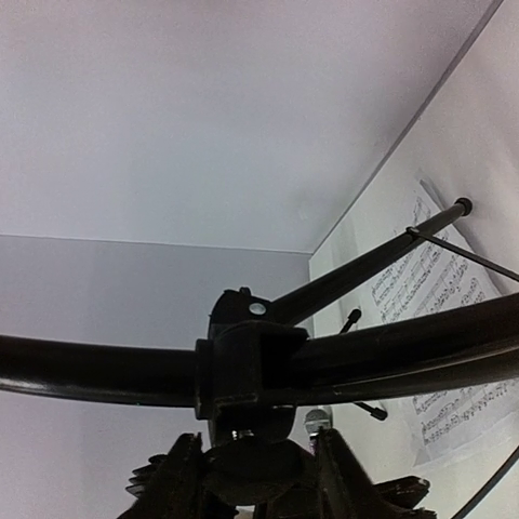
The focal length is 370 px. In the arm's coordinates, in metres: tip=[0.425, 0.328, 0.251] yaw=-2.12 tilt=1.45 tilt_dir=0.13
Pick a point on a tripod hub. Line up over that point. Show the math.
Tripod hub: pixel (247, 362)
Spot straight below the gripper: (258, 449)
Error right in the image ≈ 0.016 m (measured parallel to the ground, though from here the point appears left of the landing spot)
Error up in the image ≈ 0.023 m
Image right, in the arm's axes = (cos(yaw), sin(yaw)) = (cos(-2.12), sin(-2.12)) = (-0.522, -0.853)
Image up, in the arm's axes = (-sin(yaw), cos(yaw)) = (0.853, -0.522)
Move = error right · image right + error up · image up = 0.016 · (-0.522, -0.853) + 0.023 · (0.853, -0.522) = (0.011, -0.026) m
Goal = tip + move = (0.425, 0.328) + (0.011, -0.026) = (0.436, 0.302) m
Length of the move = √(0.011² + (-0.026)²) = 0.028 m
Lined up to begin with (within 0.02 m)? 0.028 ≥ 0.02, so no
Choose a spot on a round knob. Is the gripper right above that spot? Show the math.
Round knob: pixel (266, 467)
Spot straight below the gripper: (258, 449)
Error right in the image ≈ 0.005 m
Error up in the image ≈ -0.004 m
Image right, in the arm's axes = (cos(yaw), sin(yaw)) = (cos(-2.12), sin(-2.12)) = (-0.522, -0.853)
Image up, in the arm's axes = (-sin(yaw), cos(yaw)) = (0.853, -0.522)
Move = error right · image right + error up · image up = 0.005 · (-0.522, -0.853) + (-0.004) · (0.853, -0.522) = (-0.006, -0.002) m
Goal = tip + move = (0.425, 0.328) + (-0.006, -0.002) = (0.419, 0.326) m
Length of the move = √((-0.006)² + (-0.002)²) = 0.006 m
Lined up (within 0.02 m)? 0.006 < 0.02, so yes
